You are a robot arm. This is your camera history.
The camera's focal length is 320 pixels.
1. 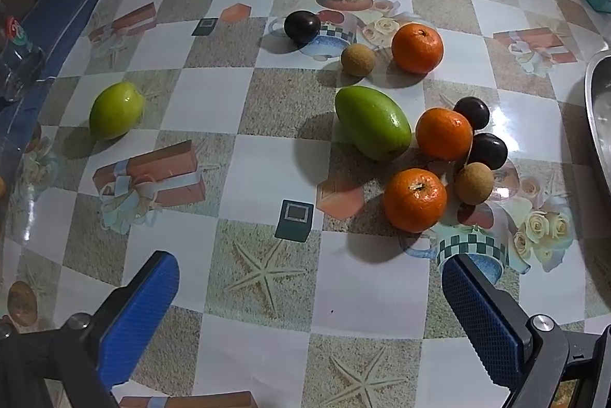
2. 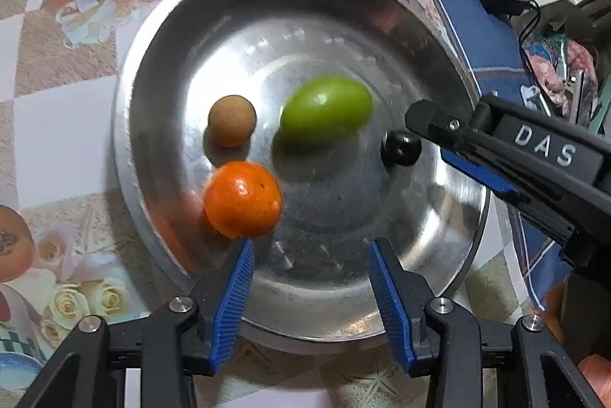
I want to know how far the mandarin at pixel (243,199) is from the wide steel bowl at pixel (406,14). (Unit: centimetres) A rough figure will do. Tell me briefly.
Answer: Around 18 cm.
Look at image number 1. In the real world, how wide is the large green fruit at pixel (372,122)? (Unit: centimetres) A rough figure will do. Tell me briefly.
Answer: Probably around 4 cm.
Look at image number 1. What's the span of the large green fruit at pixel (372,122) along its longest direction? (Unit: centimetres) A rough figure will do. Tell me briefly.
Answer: I make the large green fruit at pixel (372,122) about 6 cm.
